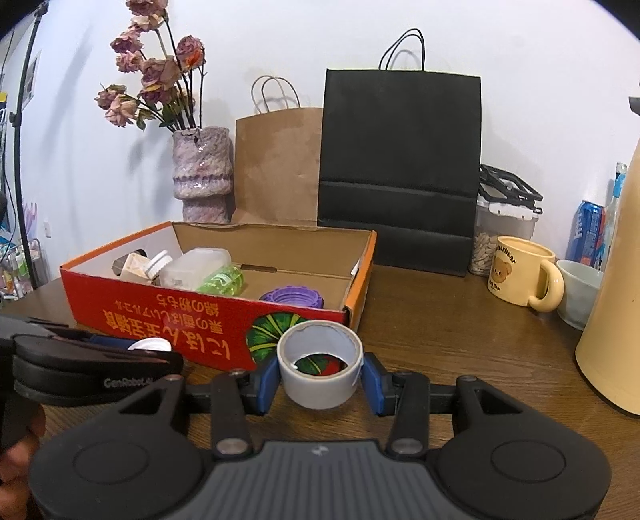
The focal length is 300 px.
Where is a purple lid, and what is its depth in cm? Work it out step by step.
Location: (303, 297)
Edge pixels: (269, 292), (322, 298)
Apparent size = √((322 − 269)² + (298 − 292)²) = 53 px
True size ≈ 5.7 cm
Depth = focal length × true size / apparent size = 300 × 5.7 / 53 = 32.3 cm
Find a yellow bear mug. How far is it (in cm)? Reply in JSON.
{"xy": [525, 277], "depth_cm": 33.2}
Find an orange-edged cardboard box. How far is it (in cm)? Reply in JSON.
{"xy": [223, 333], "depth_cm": 20.7}
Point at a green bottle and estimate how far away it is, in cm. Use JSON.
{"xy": [227, 280], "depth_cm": 32.7}
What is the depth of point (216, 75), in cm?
54.4
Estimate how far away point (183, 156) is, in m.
0.51
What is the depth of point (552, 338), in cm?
27.1
